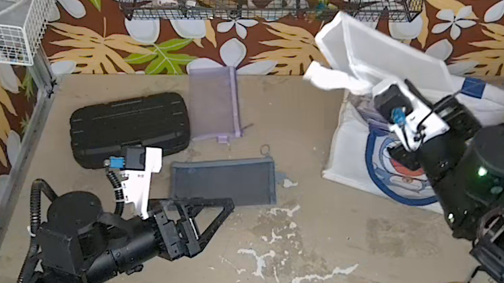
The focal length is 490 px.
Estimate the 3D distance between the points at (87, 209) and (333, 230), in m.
0.566
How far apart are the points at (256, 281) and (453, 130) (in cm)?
49.8
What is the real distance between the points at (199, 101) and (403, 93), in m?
0.716
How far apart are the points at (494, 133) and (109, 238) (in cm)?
43.8
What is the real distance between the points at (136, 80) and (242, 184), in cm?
42.0
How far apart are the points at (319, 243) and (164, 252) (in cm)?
43.0
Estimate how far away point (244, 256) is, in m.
0.940
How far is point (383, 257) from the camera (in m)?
0.940
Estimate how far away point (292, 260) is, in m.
0.938
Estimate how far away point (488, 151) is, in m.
0.464
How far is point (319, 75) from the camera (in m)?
0.568
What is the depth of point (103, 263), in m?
0.575
